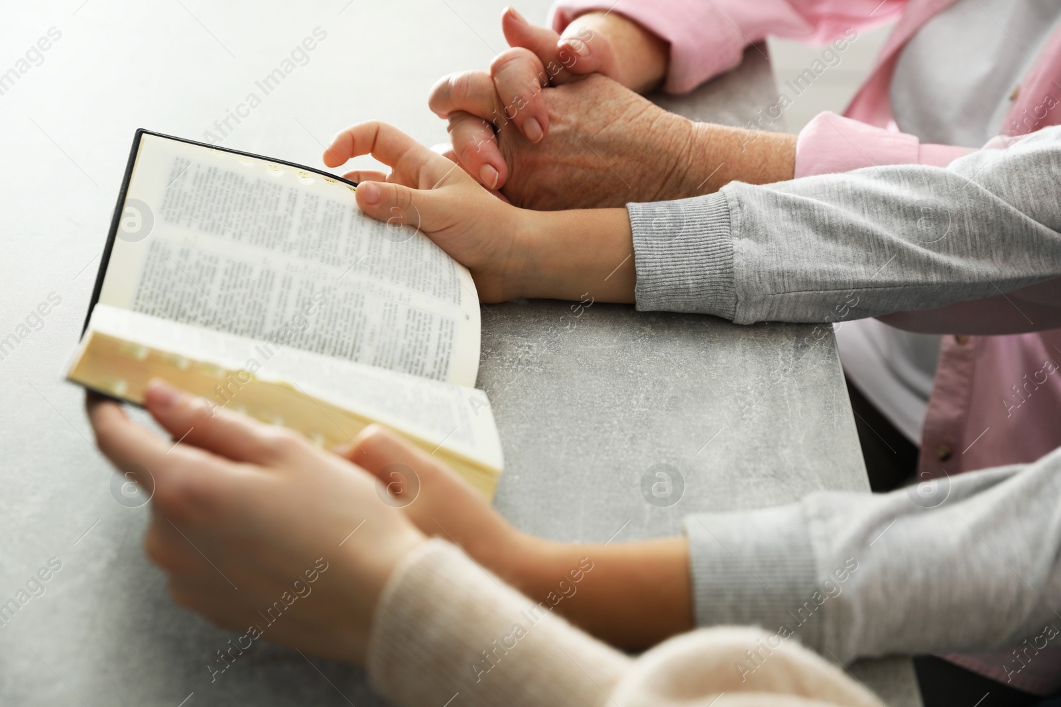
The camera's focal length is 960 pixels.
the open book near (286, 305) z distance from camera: 41.2 centimeters
